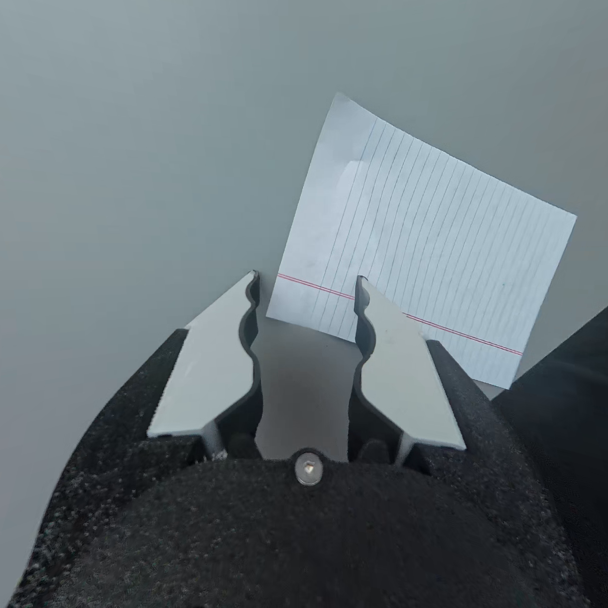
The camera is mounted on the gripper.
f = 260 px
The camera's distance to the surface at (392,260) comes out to 16.0 centimetres.
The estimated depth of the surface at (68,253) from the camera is 13.5 centimetres.
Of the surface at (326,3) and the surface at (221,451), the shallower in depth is the surface at (221,451).
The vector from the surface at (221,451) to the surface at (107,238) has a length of 13.2 centimetres.
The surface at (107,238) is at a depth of 13.7 centimetres.
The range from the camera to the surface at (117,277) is 14.0 centimetres.
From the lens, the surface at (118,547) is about 4.1 centimetres away.
